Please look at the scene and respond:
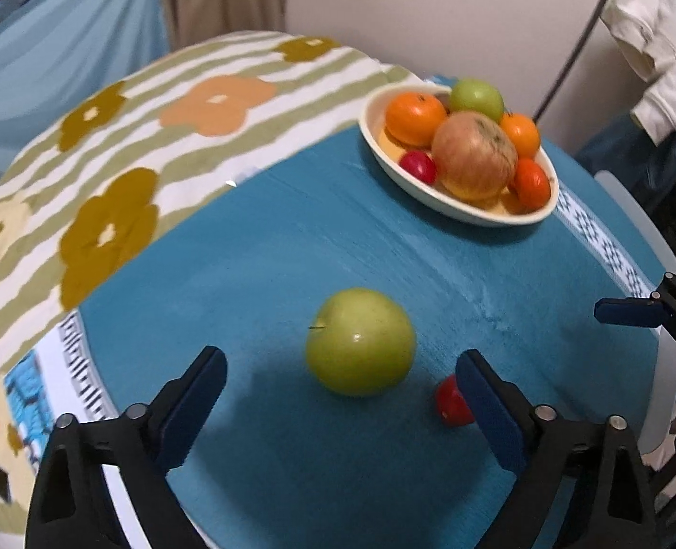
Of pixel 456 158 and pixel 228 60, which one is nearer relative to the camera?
pixel 456 158

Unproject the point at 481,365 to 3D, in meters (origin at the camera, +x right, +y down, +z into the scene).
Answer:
(0.052, 0.033, 0.095)

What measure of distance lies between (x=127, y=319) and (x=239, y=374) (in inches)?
3.65

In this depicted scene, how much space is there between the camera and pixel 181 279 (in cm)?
18.3

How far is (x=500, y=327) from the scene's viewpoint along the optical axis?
0.182m

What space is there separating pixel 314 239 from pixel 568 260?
23.4 cm

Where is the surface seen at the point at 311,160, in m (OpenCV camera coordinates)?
(-0.023, -0.100, 0.244)

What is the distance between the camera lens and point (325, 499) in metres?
0.128

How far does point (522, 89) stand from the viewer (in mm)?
602

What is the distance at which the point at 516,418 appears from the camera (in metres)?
0.066

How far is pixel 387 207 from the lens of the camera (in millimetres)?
222

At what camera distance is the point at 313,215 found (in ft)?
0.703

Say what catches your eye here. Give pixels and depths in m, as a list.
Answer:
- green apple [360, 341]: 0.124 m
- teal cloth [297, 244]: 0.202 m
- tomato [449, 406]: 0.138 m
- flowered striped blanket [153, 134]: 0.512 m

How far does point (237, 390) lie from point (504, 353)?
0.567 feet

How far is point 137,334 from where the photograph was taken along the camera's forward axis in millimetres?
161

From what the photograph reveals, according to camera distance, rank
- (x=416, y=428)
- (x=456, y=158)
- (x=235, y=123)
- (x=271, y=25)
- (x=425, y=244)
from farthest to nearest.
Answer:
1. (x=271, y=25)
2. (x=235, y=123)
3. (x=425, y=244)
4. (x=456, y=158)
5. (x=416, y=428)

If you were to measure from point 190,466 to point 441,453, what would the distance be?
0.148m

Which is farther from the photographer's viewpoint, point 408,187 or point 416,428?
point 408,187
